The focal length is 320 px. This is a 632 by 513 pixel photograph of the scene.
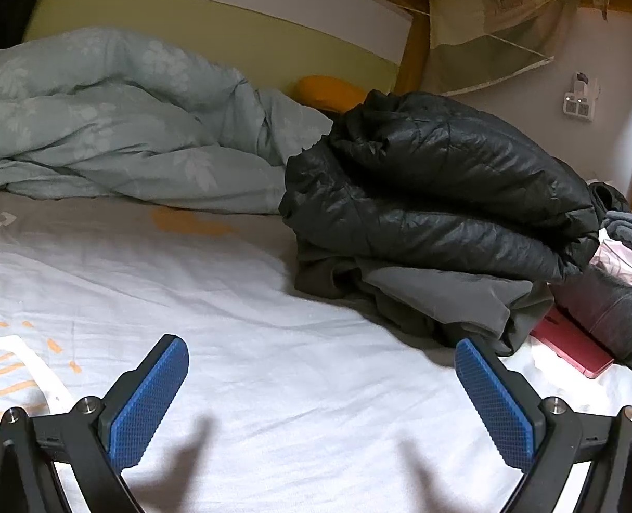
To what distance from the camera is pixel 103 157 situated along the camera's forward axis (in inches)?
15.36

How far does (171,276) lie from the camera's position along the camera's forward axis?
29.1cm

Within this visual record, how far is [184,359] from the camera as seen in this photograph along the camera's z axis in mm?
104

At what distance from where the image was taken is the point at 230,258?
360 mm

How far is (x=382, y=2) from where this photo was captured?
1.001 metres

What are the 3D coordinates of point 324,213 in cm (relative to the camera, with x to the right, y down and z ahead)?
(0.7, -3.3, 24.5)

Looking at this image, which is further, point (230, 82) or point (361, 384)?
point (230, 82)

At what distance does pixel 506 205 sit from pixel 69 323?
35.5 centimetres

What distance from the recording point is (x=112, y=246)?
0.305 m

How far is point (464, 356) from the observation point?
10.0 centimetres

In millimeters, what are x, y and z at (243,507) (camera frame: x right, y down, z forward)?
(-34, 114, 109)

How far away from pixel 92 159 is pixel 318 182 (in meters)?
0.385

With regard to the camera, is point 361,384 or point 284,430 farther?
point 361,384

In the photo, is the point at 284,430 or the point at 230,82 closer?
the point at 284,430

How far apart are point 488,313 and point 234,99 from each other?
675mm

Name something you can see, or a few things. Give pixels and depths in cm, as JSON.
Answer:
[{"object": "black puffer jacket", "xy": [437, 184], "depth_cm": 22.8}, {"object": "grey garment", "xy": [448, 299], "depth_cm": 22.5}]

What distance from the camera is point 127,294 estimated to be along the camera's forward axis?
0.787ft

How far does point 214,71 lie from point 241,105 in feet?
0.337
